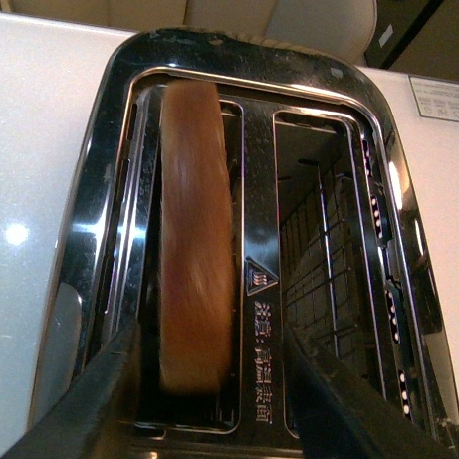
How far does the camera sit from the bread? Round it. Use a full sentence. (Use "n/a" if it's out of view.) The image puts the bread at a depth of 11 cm.
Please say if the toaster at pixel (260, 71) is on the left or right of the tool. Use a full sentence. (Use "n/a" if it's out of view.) Compared with the jaws, the toaster at pixel (260, 71) is off to the right.
